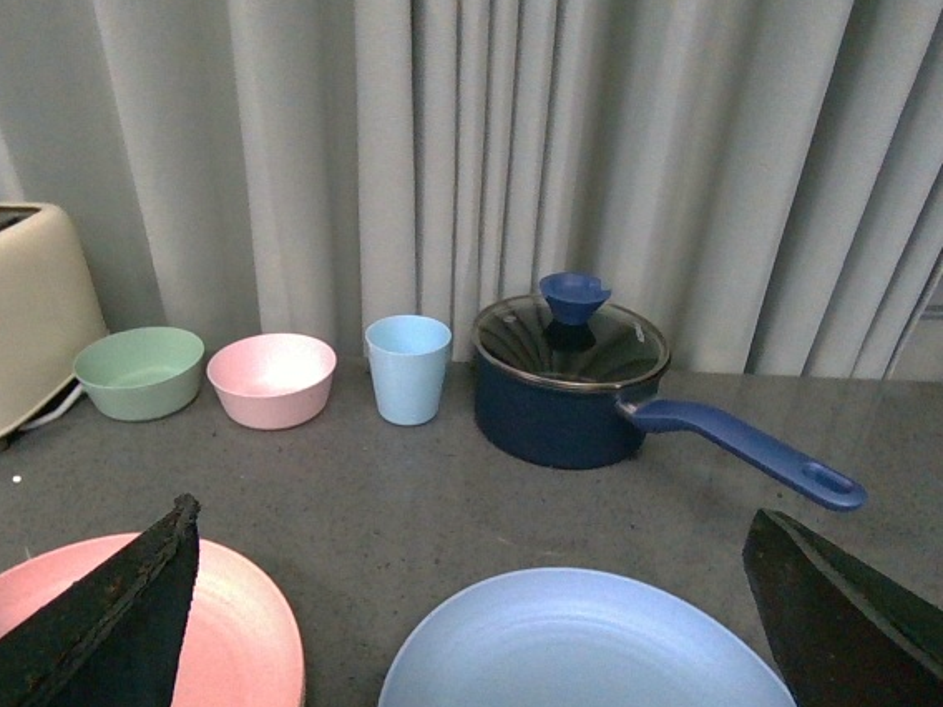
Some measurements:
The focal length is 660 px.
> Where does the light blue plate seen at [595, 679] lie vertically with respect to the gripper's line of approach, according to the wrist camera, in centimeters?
Down: 26.9 cm.
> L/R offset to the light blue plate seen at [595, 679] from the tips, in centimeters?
Right: 9.7 cm.
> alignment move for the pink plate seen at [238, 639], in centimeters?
Left: 11.1 cm; down: 25.7 cm.
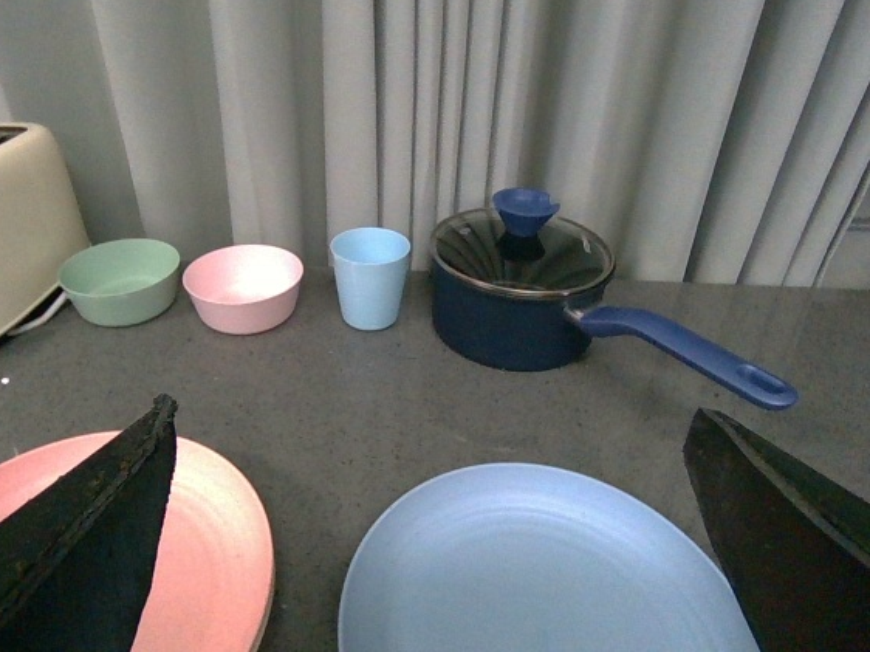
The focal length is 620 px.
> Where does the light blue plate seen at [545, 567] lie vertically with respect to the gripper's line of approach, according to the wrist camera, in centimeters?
Down: 26.9 cm.
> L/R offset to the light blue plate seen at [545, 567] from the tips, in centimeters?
Right: 9.7 cm.
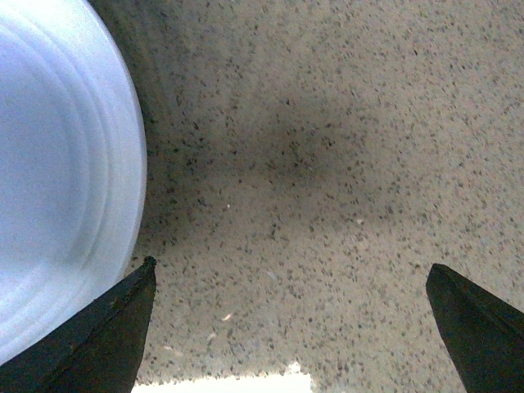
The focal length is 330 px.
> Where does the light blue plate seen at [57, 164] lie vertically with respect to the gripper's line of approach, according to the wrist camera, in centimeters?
Up: 1.1 cm.
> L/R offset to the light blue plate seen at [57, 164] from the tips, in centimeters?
Left: 10.0 cm.
